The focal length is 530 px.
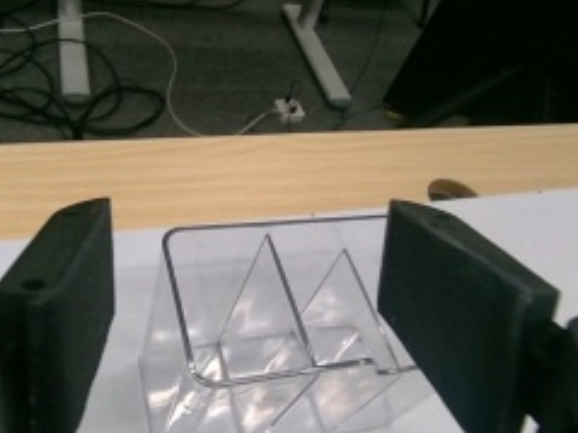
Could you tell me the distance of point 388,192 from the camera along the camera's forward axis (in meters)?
0.428

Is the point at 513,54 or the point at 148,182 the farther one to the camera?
the point at 513,54

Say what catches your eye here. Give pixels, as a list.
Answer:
- box (269, 344)

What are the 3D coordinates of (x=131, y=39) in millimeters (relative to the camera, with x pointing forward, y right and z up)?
(1512, -463, 520)

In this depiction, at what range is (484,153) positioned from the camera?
499mm

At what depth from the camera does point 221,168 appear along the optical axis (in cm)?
39.0

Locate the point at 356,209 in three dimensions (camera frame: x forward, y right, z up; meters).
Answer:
(0.405, 0.049, 0.005)

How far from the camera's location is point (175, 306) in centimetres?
17.6

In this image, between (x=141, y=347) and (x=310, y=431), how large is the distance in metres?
0.094

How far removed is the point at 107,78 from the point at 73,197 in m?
1.155

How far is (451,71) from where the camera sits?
4.575 ft

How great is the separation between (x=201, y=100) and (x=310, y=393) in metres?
1.308

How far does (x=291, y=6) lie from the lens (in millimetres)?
1816

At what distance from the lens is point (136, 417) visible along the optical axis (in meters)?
0.239

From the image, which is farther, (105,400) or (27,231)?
(27,231)

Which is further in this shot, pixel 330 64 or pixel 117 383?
pixel 330 64

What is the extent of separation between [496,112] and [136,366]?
1.347 meters

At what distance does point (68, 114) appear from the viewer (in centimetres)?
124.7
